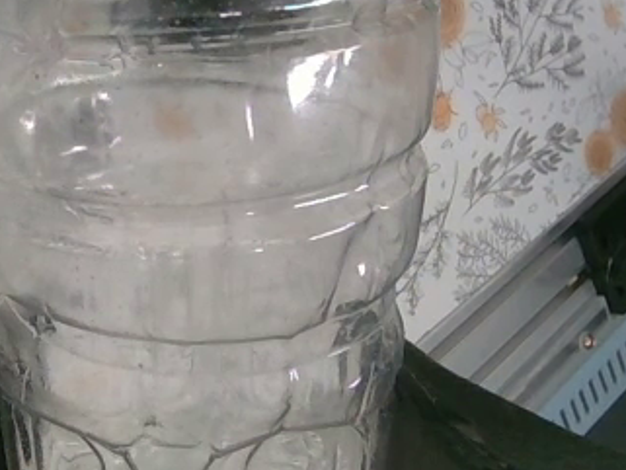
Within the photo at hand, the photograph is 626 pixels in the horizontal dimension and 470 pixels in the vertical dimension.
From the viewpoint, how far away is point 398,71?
9.5 cm

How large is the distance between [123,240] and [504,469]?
0.150 ft

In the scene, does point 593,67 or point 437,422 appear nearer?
point 437,422

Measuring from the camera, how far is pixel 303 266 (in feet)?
0.306

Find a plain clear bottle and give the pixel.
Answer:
(182, 244)

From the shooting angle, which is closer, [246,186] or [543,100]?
[246,186]

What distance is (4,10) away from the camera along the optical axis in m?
0.085

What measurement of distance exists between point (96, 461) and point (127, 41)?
0.053 meters

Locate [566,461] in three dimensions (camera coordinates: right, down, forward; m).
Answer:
(0.024, 0.022, 0.079)

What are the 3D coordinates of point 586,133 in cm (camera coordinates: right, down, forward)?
(16.8, -6.4, 51.0)

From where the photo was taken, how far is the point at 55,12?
8.4 cm

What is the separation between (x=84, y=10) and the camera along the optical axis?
0.083 meters

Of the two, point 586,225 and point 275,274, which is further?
point 586,225

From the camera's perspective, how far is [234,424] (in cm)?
9.7

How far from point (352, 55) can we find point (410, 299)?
334mm

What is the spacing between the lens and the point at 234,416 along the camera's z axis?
9.7cm

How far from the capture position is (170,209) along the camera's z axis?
3.37 inches

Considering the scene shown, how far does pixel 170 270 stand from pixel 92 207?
0.45 inches
